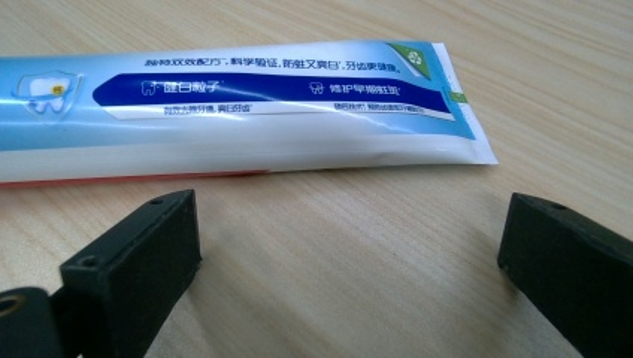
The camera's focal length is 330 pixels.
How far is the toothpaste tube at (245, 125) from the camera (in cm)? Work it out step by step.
True size ≈ 4.1 cm
Opposite edges: (242, 48), (248, 171)
Size in pixels = √((248 - 242)² + (171 - 48)²) = 123 px
Distance from the camera = focal length × true size / size in pixels = 330 × 4.1 / 123 = 11.0 cm
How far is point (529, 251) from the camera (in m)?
0.075
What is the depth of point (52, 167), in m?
0.094
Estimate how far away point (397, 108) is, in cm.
10.8
